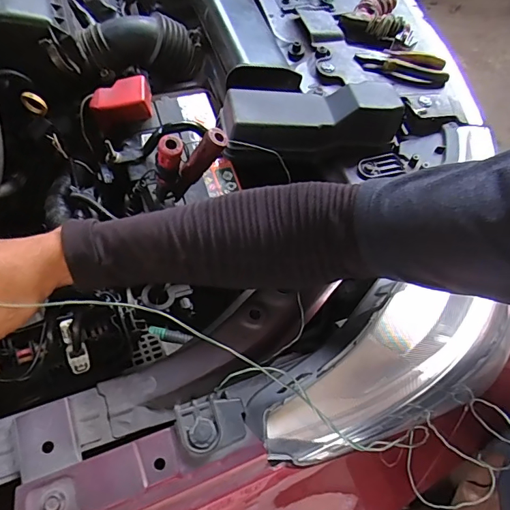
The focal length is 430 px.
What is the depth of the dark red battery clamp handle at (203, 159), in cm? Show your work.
Edge pixels: (222, 130), (176, 199)
Actual span across the view ≈ 8.5 cm
Span in the image = √((222 - 176)² + (199 - 130)²) = 83 px
Depth = focal length · actual span / span in the image = 430 · 8.5 / 83 = 44.0 cm
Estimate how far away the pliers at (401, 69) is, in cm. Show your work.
Edge pixels: (354, 55), (449, 76)
Actual span across the view ≈ 15.1 cm
Span in the image = √((449 - 354)² + (76 - 55)²) = 97 px
Depth = focal length · actual span / span in the image = 430 · 15.1 / 97 = 66.9 cm
